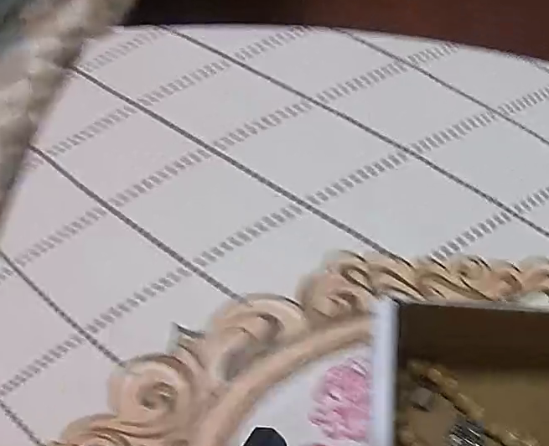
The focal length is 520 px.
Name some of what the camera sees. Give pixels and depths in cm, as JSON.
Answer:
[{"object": "table", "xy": [349, 163], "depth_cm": 26.9}]

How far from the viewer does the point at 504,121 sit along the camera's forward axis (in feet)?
0.90

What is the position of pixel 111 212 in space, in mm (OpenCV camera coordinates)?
(-89, -8, 270)

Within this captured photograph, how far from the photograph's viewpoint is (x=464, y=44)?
928mm

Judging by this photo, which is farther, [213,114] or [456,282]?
[213,114]

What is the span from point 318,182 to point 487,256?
9.4cm

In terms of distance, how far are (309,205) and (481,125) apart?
0.364 feet

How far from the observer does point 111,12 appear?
0.41 meters

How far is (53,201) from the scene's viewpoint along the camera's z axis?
0.911ft

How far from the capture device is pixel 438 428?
19.9 centimetres

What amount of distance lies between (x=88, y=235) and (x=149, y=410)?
0.320ft

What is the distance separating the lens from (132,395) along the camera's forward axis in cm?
22.4

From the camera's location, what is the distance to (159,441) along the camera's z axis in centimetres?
21.3

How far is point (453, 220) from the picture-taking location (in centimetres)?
24.8

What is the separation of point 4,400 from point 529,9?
1.16m

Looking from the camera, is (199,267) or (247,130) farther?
(247,130)

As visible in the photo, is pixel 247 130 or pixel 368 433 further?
pixel 247 130

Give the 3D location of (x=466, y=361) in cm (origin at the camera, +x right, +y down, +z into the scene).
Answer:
(8.2, 6.0, 20.5)
